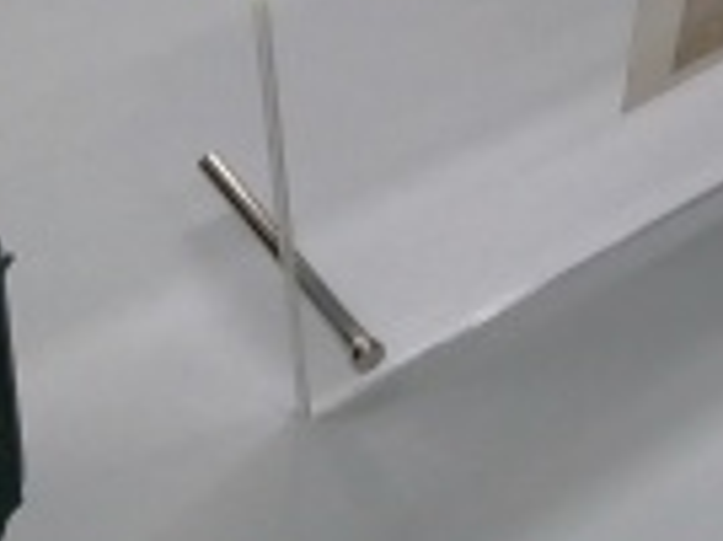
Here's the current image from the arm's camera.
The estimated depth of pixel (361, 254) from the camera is 28 cm.
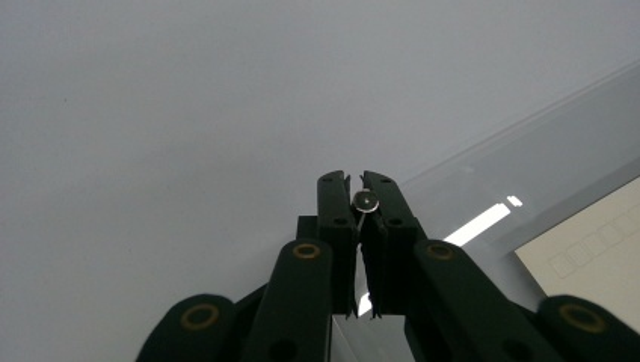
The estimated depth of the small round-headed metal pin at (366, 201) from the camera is 9 cm.
